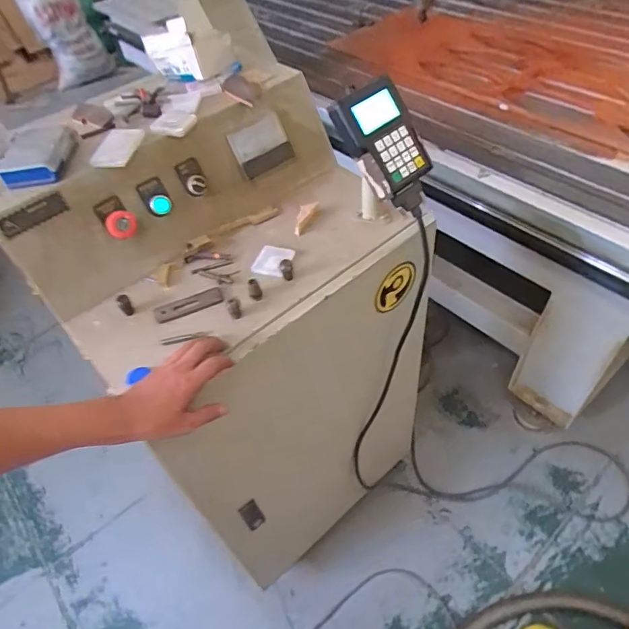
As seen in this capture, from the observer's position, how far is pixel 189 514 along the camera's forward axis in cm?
136.7

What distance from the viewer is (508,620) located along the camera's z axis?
1.196 metres

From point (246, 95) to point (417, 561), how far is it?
1202mm

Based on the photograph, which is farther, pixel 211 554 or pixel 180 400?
pixel 211 554

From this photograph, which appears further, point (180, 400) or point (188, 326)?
point (188, 326)

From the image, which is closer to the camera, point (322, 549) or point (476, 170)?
point (476, 170)

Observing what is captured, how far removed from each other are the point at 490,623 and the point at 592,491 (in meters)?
0.481

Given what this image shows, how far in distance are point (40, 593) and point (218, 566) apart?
20.11 inches

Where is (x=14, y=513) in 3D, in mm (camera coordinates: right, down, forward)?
(-929, 616, 1500)

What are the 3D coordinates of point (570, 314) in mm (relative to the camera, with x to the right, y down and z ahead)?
(677, 1, 1280)

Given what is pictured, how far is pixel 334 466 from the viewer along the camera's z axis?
1.115m

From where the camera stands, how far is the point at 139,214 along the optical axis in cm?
73.6

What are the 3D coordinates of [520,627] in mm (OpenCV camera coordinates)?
(502, 762, 1178)

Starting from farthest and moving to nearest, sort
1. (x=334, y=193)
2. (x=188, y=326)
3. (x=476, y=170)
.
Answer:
(x=476, y=170), (x=334, y=193), (x=188, y=326)

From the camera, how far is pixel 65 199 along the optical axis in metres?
0.687

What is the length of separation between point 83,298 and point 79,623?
1.044 m

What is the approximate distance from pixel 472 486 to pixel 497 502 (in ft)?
0.253

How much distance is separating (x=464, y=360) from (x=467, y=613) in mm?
757

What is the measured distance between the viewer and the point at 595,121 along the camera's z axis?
50.68 inches

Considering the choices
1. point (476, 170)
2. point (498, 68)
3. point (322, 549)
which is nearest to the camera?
point (476, 170)

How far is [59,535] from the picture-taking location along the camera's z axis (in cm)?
144.3

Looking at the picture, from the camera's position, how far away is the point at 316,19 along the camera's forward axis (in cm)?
209.3

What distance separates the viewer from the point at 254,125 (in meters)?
0.807
